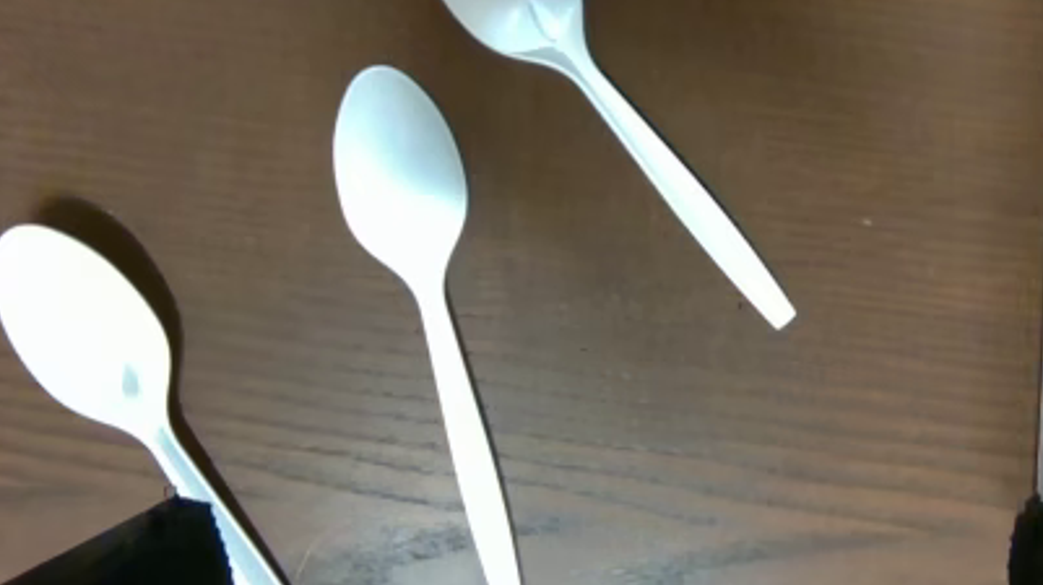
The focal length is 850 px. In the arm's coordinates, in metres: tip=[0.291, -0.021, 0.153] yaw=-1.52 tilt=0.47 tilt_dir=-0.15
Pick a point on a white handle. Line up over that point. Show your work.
White handle: at (459, 406)
Going straight down, the gripper lands at: (550, 363)
Offset right in the picture ≈ -0.028 m
Offset up in the picture ≈ -0.014 m
Picture right, in the arm's axes = (cos(yaw), sin(yaw)) = (cos(-1.52), sin(-1.52)) = (0.051, -0.999)
Picture up, in the arm's axes = (-sin(yaw), cos(yaw)) = (0.999, 0.051)
Move = offset right × picture right + offset up × picture up = -0.028 × (0.051, -0.999) + (-0.014) × (0.999, 0.051) = (-0.015, 0.027) m
New position = tip + move = (0.291, -0.021) + (-0.015, 0.027) = (0.276, 0.006) m
Length of the move = √((-0.015)² + 0.027²) = 0.031 m
Lined up before moving (within 0.02 m)? 0.031 ≥ 0.02, so no
